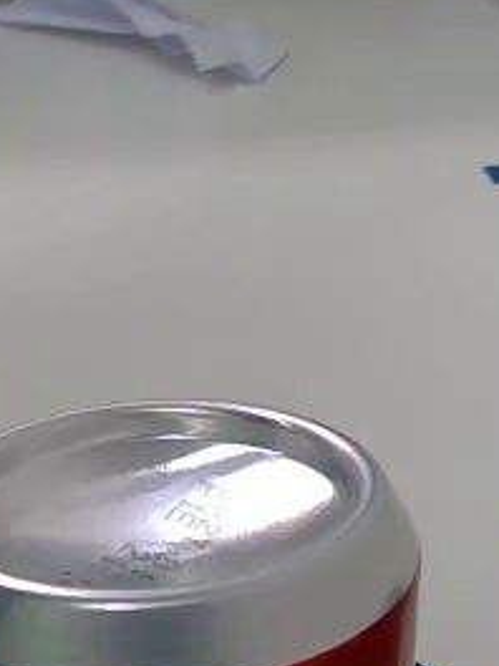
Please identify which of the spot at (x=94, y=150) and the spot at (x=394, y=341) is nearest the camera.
the spot at (x=394, y=341)
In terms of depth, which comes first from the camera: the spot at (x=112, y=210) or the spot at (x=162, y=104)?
the spot at (x=112, y=210)
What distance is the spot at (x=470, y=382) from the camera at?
around 0.448 m
